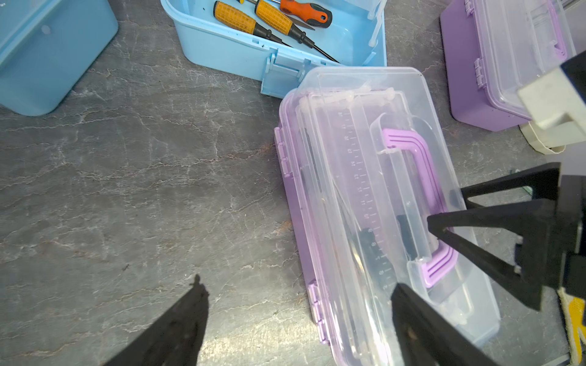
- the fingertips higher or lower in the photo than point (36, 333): Higher
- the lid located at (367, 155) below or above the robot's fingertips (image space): Above
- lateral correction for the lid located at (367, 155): Right by 6.1 cm
